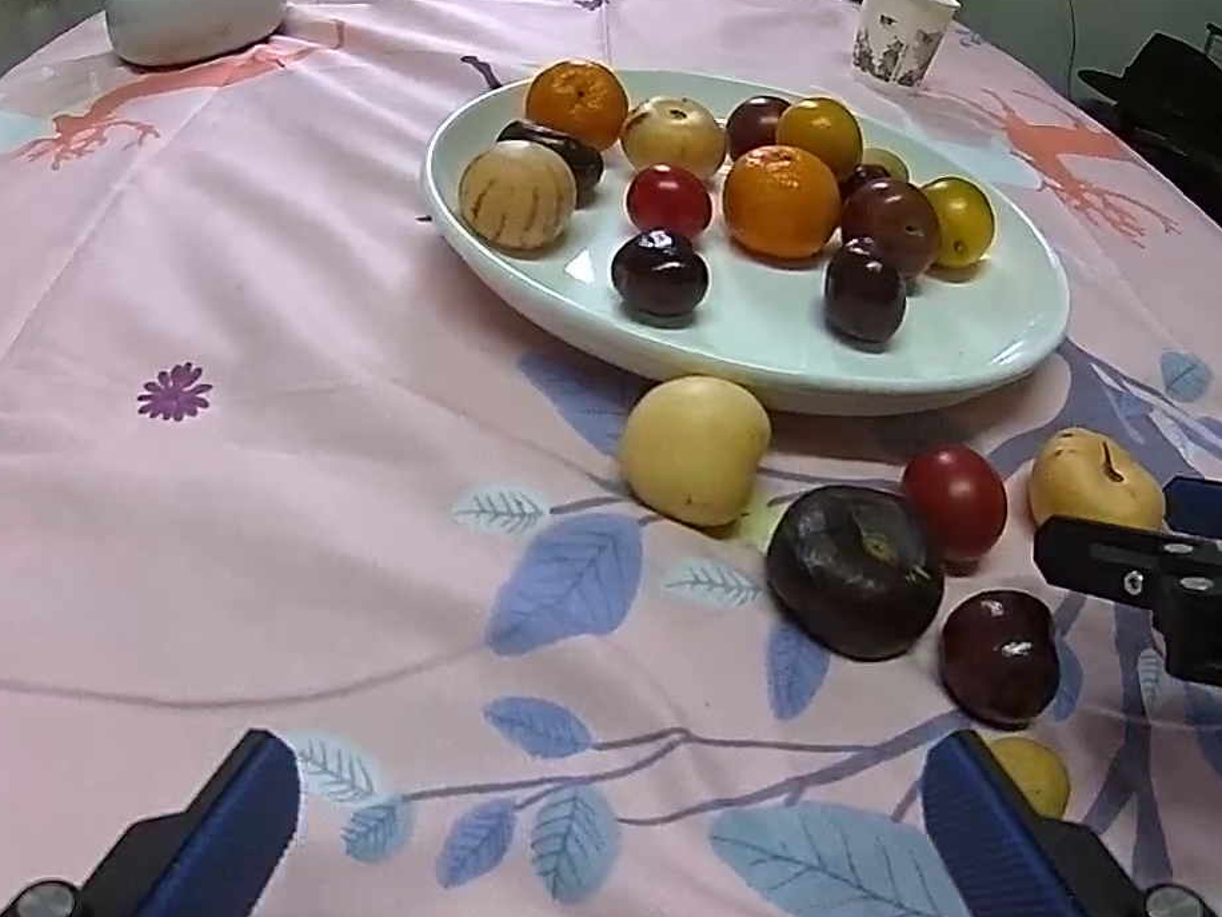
Query: Suppose the pale yellow round fruit located at (699, 434) and the paper cup traded spots. Would the pale yellow round fruit located at (699, 434) then be farther from the camera than the paper cup?
(1) yes
(2) no
Result: (1)
Query: Along the image's horizontal, which way should someone push the paper cup to move it toward the pale yellow round fruit located at (699, 434), right or left?
(1) left
(2) right
Result: (1)
Query: Does the pale yellow round fruit located at (699, 434) fall short of being as close to the camera as the paper cup?
(1) yes
(2) no
Result: (2)
Query: If the robot visits the paper cup first and then the pale yellow round fruit located at (699, 434), which way does it travel between them, right or left?
(1) left
(2) right
Result: (1)
